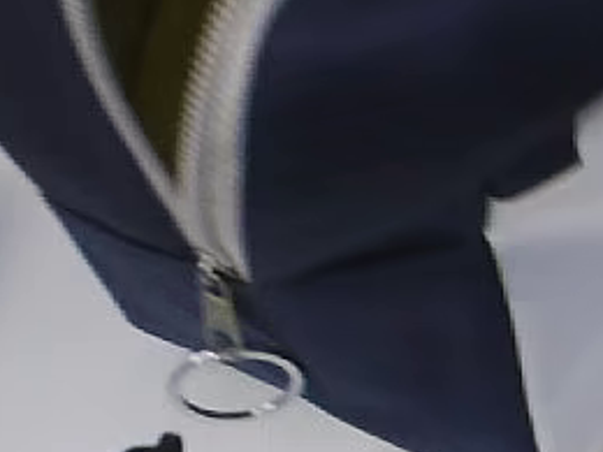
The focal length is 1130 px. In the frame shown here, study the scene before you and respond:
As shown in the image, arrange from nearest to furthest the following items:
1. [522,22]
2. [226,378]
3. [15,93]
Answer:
[522,22]
[15,93]
[226,378]

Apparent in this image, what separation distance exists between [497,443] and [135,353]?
0.129 m

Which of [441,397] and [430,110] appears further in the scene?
[441,397]

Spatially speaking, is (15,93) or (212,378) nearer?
(15,93)

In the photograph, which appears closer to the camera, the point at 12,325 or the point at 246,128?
the point at 246,128

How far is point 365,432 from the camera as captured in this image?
295mm

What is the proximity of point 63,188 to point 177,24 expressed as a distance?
67mm

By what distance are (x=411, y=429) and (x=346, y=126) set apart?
0.127 meters

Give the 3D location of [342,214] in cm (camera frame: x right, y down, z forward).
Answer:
(0.7, -0.2, 18.4)

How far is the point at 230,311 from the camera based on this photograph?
0.243m

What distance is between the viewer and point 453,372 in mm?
247

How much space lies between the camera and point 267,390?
0.332 metres

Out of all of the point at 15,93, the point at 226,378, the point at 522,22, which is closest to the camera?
the point at 522,22

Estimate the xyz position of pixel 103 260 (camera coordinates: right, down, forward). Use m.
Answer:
(-0.046, 0.008, 0.272)

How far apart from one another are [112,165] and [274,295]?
0.040 meters

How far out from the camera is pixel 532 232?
224 millimetres

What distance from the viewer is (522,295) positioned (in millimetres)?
234

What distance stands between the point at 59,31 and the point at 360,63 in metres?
0.059

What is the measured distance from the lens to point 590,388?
26.2cm

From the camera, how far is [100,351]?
35.4 centimetres

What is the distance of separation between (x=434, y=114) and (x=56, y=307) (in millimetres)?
230

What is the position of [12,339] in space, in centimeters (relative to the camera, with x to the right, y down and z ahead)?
(-8.9, 3.6, 36.5)

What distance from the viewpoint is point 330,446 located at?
1.041 ft
